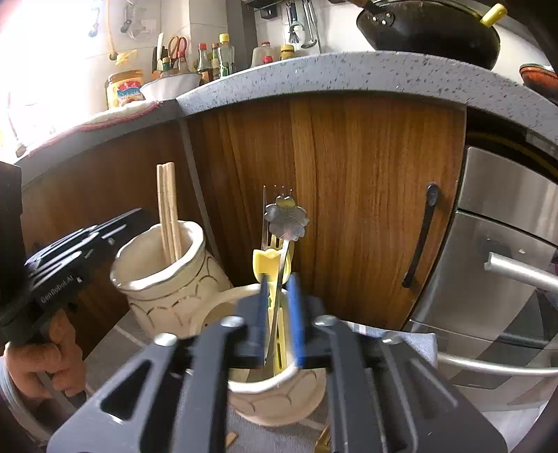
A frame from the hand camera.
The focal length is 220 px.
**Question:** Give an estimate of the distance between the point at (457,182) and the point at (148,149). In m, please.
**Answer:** 0.480

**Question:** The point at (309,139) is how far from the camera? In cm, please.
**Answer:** 25.4

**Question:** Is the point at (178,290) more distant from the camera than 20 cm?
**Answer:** no

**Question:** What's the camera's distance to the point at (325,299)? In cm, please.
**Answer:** 38.7

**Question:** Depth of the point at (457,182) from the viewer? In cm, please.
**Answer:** 16.6

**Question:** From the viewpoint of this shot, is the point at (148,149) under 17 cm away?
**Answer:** no

